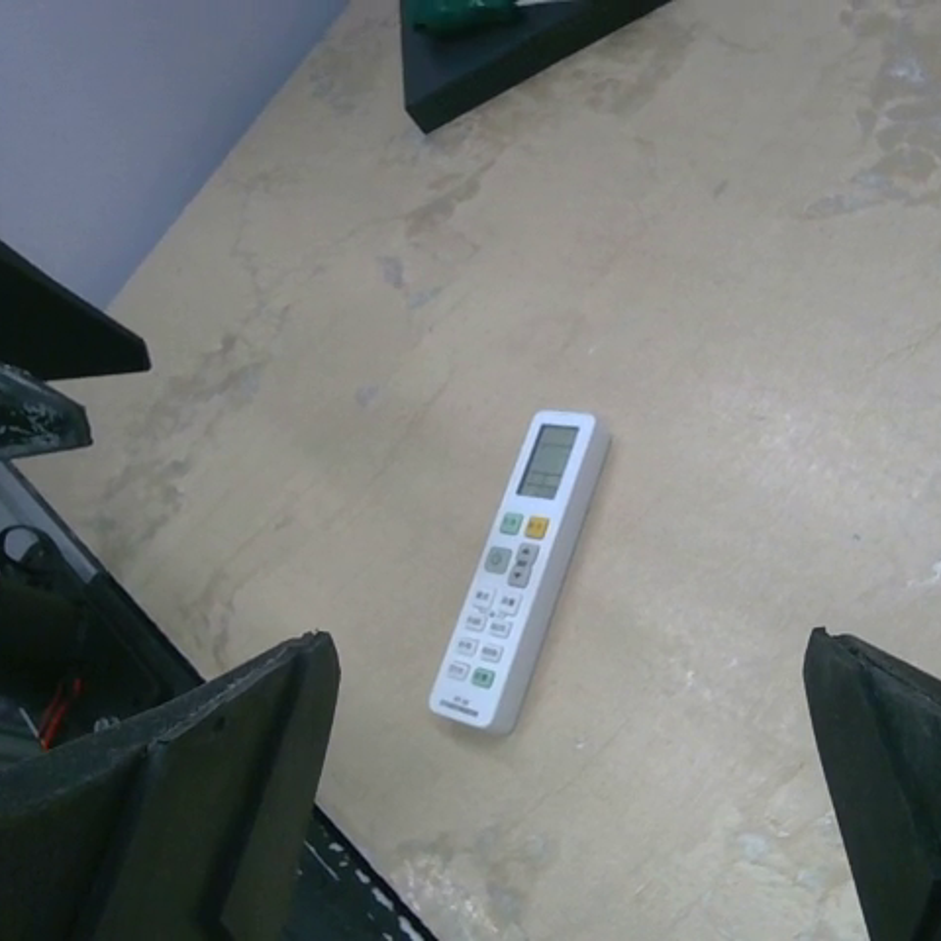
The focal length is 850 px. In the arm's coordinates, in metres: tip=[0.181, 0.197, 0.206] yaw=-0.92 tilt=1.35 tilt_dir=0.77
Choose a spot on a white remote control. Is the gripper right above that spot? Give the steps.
White remote control: pixel (506, 612)
Spot straight below the gripper: (819, 794)
Offset right in the image ~ -0.119 m
Offset up in the image ~ 0.080 m
Image right, in the arm's axes = (cos(yaw), sin(yaw)) = (cos(-0.92), sin(-0.92)) = (0.606, -0.796)
Image up, in the arm's axes = (-sin(yaw), cos(yaw)) = (0.796, 0.606)
Move = offset right * image right + offset up * image up = -0.119 * (0.606, -0.796) + 0.080 * (0.796, 0.606) = (-0.008, 0.143) m
Target = tip + move = (0.181, 0.197) + (-0.008, 0.143) = (0.173, 0.340) m
Distance to move = sqrt((-0.008)**2 + 0.143**2) = 0.143 m
Lined up (within 0.02 m)? 0.143 >= 0.02, so no
